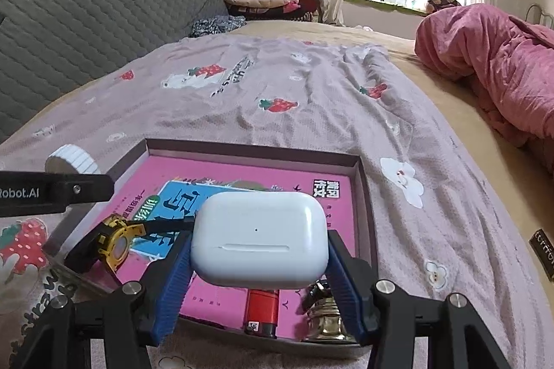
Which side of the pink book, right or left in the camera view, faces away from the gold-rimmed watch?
Right.
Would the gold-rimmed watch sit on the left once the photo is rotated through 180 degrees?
No.
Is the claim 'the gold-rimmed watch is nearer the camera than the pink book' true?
Yes.
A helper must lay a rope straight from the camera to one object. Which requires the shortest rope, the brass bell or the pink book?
The brass bell.
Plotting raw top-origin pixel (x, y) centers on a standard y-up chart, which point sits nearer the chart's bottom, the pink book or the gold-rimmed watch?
The pink book.
